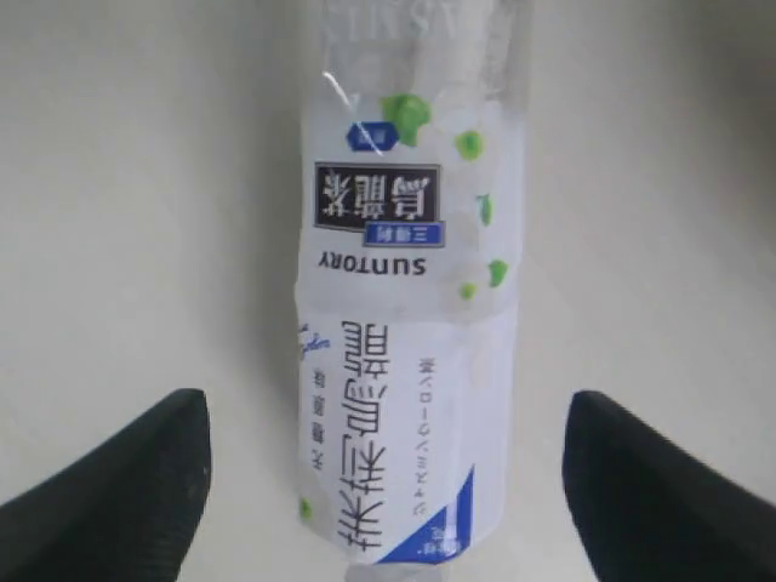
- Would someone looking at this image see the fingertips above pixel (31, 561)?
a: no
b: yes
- b
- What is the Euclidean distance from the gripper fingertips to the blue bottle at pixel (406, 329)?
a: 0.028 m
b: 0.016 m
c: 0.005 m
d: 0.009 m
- a
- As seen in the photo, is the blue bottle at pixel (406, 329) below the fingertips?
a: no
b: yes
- a
